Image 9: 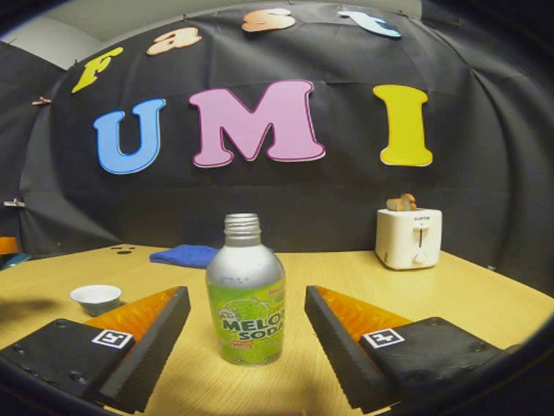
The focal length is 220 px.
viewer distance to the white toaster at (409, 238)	41.2 centimetres.
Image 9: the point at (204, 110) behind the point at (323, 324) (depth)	44.2 centimetres.
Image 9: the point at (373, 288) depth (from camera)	36.2 centimetres.
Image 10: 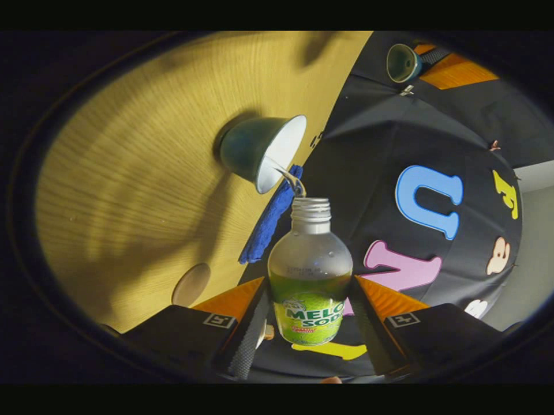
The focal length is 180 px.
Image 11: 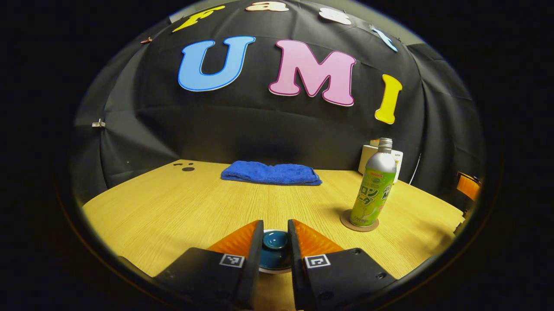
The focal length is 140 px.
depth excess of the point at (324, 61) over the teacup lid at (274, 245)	34.6 centimetres.
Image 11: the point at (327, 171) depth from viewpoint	65.1 centimetres.
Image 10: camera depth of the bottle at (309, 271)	10.2 centimetres.
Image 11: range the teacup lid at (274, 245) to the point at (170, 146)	73.9 centimetres.
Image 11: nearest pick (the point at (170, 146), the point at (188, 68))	The point at (188, 68).
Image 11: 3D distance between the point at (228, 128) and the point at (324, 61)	55.1 centimetres.
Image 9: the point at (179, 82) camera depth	52.9 centimetres.
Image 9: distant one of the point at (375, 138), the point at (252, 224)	The point at (375, 138).
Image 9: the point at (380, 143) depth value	53.0 centimetres.
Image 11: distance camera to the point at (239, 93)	49.3 centimetres.
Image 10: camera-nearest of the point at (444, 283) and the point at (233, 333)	The point at (233, 333).
